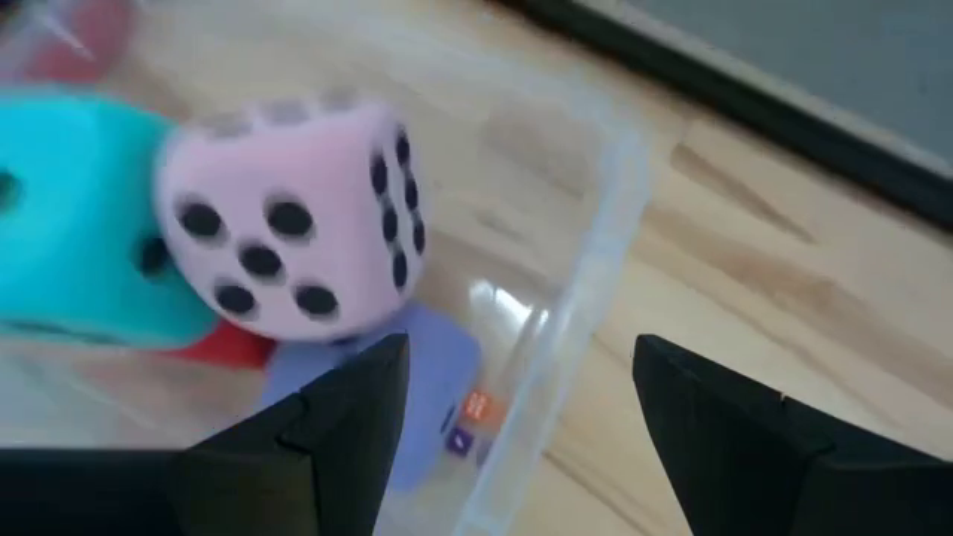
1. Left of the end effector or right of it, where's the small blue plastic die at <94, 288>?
Confirmed: left.
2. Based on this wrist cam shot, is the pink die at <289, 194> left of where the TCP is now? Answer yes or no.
Yes
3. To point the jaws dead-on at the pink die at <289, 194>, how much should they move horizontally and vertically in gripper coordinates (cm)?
Move the gripper 7.2 centimeters left and 2.3 centimeters up.
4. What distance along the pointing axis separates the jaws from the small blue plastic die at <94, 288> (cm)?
5.0 centimeters forward.
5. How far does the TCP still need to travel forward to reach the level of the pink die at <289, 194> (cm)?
Something like 6.2 centimeters.
